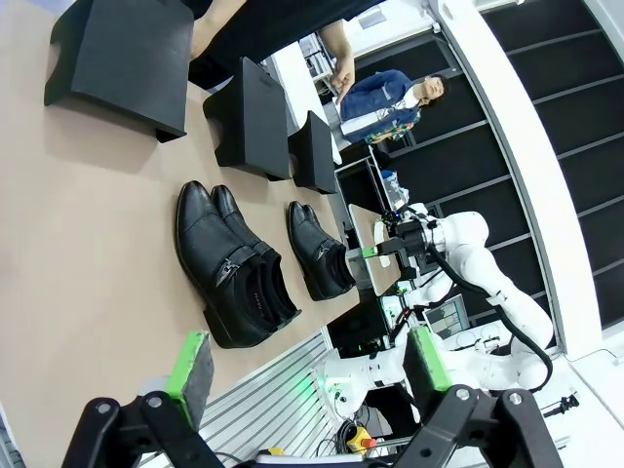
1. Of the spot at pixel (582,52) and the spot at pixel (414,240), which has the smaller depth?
I'd say the spot at pixel (414,240).
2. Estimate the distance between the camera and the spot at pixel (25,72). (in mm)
301 mm from the camera.
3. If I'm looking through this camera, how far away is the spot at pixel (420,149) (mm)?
4553 mm or so.
